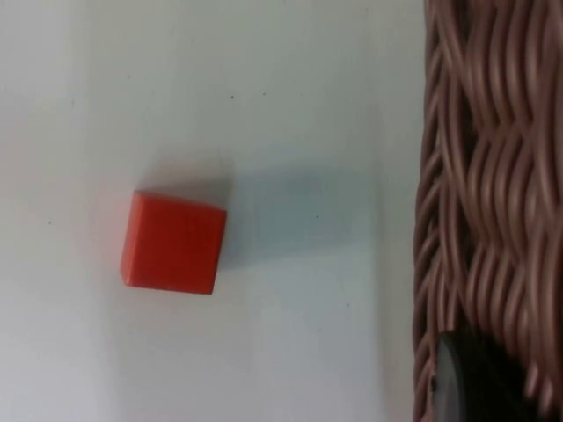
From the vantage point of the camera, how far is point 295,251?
8.71 inches

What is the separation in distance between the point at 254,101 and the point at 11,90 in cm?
8.3

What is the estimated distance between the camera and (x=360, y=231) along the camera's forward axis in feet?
0.760

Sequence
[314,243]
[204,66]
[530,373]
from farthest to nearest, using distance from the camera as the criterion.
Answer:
[314,243] → [204,66] → [530,373]

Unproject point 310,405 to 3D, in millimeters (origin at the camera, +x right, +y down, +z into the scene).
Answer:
(11, 79, 231)

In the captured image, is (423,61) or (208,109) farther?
(423,61)

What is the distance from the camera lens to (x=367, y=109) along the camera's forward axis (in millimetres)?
227

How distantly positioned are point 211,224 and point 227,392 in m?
0.076

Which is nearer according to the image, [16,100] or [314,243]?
[16,100]

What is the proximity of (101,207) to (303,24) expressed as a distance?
0.342ft

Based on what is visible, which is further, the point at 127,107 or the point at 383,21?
the point at 383,21

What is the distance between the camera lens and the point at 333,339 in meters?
0.232

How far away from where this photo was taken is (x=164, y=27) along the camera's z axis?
0.635ft

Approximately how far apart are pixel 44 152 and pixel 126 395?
9.2cm

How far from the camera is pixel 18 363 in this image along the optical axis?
18.7 centimetres

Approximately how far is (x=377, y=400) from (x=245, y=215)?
10.5cm

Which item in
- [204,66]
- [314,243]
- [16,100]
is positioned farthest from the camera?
[314,243]

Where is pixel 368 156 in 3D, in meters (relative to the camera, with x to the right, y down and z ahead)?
(0.035, -0.027, 0.229)

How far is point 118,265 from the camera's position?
0.196 metres

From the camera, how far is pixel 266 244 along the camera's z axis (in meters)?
0.216

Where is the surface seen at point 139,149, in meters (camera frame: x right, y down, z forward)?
(-0.052, -0.026, 0.195)

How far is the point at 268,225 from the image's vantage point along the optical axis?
21.6 centimetres
